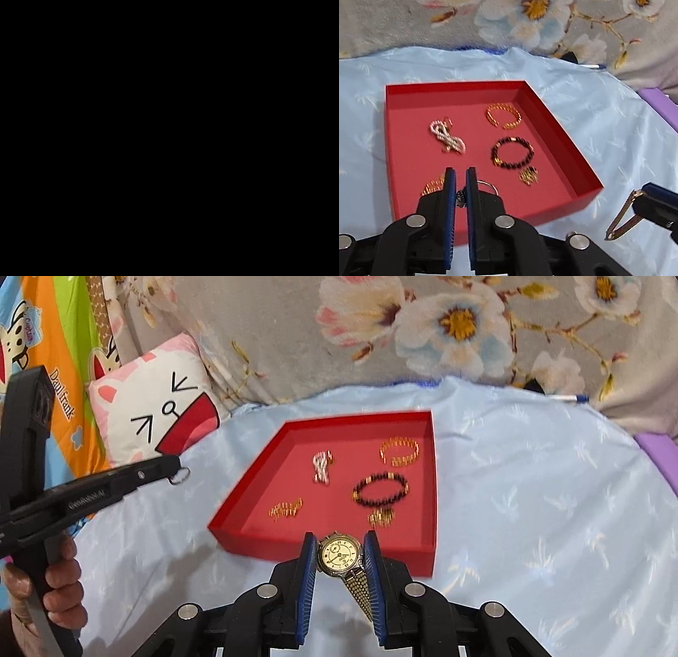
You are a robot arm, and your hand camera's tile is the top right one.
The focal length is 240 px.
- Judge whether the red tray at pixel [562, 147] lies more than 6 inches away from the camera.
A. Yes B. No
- A
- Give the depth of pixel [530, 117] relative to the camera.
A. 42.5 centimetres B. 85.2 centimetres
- A
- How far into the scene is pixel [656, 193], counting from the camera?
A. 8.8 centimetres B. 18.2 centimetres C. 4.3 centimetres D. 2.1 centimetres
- B
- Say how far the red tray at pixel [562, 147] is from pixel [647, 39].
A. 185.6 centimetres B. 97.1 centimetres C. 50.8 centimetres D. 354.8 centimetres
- C
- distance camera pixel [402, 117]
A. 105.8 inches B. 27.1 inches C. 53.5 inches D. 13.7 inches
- D
